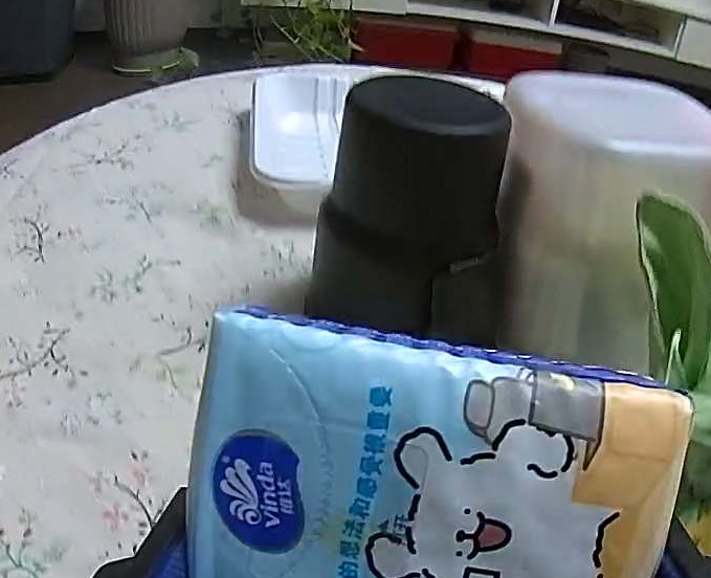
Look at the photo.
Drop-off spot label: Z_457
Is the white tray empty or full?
It looks empty

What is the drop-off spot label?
Z_457

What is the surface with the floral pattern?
It is a round table with a floral covering.

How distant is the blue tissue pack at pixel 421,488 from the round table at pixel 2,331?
26.4 centimetres.

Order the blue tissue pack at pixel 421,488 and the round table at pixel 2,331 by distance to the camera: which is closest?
The blue tissue pack.

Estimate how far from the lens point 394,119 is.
23.3 centimetres.

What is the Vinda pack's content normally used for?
Tissues are normally used for wiping hands, faces or small spills.

